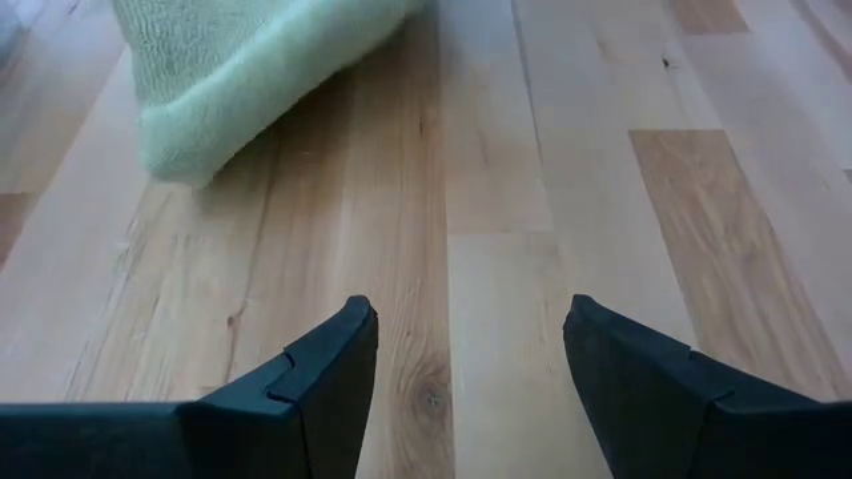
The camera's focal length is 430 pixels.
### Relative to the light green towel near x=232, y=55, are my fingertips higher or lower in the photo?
lower

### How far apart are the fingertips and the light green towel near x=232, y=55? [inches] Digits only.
5.8

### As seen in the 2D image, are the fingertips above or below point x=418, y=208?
below

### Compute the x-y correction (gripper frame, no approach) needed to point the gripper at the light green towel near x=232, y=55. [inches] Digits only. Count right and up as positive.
(-3.6, 2.7)

